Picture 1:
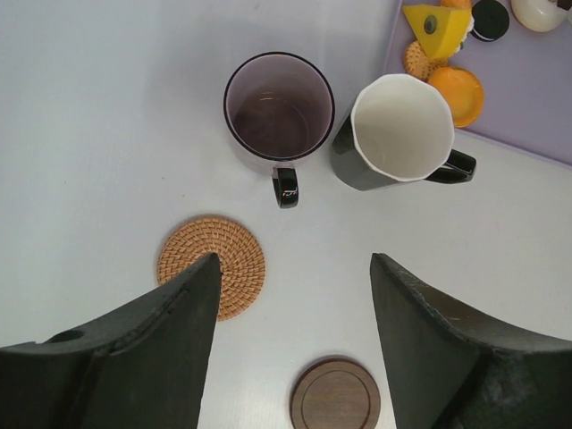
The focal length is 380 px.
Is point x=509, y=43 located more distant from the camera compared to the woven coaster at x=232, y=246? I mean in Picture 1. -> Yes.
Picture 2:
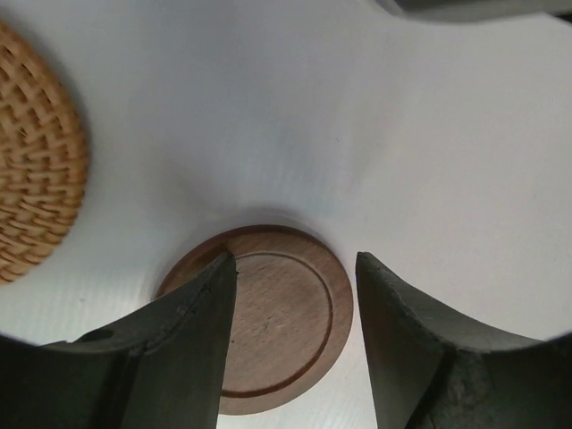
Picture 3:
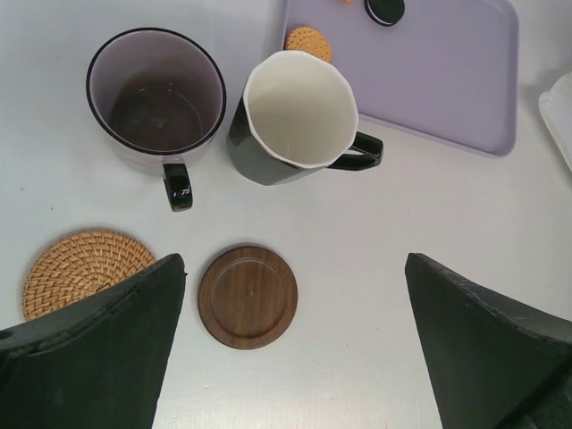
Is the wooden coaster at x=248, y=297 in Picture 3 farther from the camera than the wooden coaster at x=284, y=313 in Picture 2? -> Yes.
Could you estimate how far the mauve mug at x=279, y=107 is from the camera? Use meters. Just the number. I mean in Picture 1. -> 0.382
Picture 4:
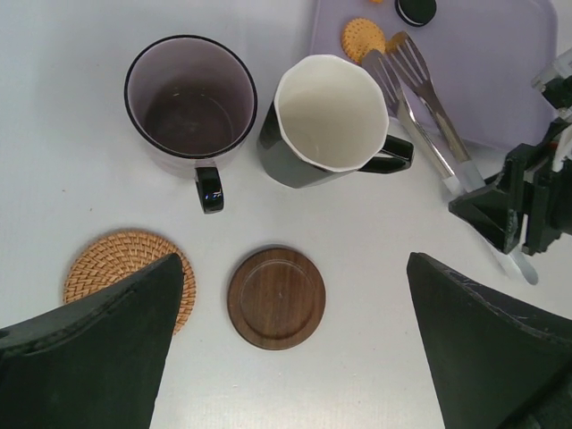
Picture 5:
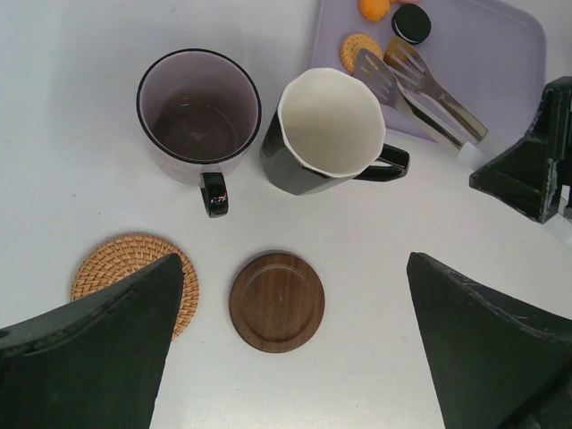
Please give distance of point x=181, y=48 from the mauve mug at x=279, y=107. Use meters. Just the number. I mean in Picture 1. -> 0.114
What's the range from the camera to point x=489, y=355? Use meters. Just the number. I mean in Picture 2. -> 0.044
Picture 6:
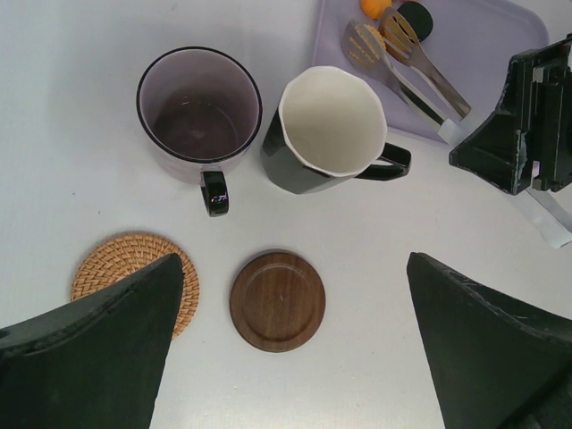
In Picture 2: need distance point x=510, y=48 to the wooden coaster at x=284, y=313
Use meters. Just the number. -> 0.160
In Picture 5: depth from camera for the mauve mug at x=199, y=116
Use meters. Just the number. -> 0.360
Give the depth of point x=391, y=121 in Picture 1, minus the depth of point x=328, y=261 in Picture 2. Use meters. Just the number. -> 0.170
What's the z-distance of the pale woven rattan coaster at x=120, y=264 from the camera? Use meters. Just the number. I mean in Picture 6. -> 0.324
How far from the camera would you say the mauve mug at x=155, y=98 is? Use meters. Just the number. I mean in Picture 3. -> 0.334
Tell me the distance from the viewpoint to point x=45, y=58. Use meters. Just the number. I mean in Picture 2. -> 0.123
